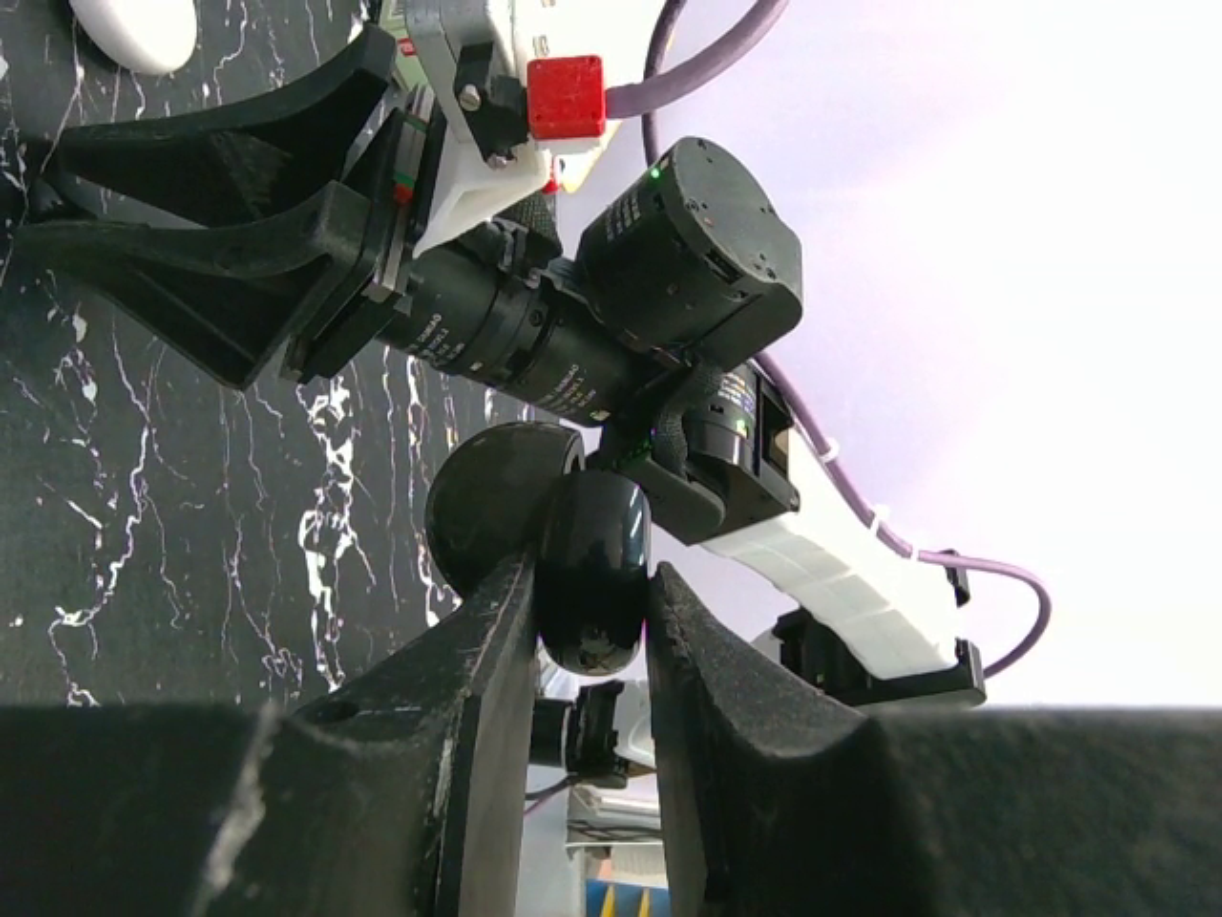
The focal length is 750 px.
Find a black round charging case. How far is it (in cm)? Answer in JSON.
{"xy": [594, 545], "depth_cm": 13.2}
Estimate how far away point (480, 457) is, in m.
0.154
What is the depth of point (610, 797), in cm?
96.5
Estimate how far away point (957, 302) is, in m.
0.833
